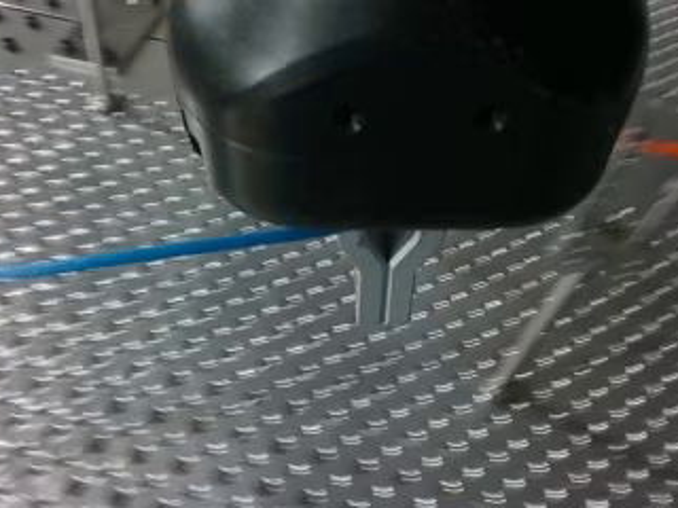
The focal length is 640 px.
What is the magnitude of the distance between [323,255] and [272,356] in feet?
0.242

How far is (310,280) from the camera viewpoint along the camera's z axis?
0.362m

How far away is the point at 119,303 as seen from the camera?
1.111ft

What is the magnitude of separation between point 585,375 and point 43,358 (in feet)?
0.912

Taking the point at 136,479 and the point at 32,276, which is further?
the point at 32,276

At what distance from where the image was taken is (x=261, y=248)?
1.223 ft

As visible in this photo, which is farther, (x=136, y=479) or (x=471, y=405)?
(x=471, y=405)

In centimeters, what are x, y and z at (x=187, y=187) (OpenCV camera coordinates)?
(-9.3, -4.1, 39.5)

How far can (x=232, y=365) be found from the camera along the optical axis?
32.3 centimetres

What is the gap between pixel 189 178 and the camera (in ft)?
1.317

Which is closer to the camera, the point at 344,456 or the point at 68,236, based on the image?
the point at 344,456

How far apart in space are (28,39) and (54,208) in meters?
0.170

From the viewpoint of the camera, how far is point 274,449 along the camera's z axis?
0.981 feet

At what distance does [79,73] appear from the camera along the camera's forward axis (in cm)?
45.1

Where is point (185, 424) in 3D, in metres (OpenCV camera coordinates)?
(-0.072, 0.080, 0.302)

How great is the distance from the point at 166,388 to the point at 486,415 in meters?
0.159

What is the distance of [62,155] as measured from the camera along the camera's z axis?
0.400 meters

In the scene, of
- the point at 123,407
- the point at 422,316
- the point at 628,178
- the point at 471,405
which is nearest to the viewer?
the point at 123,407

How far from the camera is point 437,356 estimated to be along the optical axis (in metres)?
0.341

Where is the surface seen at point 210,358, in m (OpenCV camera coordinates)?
(-0.065, 0.053, 0.323)

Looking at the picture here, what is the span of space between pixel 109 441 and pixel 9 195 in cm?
17.0

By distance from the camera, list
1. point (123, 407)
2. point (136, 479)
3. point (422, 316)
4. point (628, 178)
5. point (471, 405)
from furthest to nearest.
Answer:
point (628, 178), point (422, 316), point (471, 405), point (123, 407), point (136, 479)

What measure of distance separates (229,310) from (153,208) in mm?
86
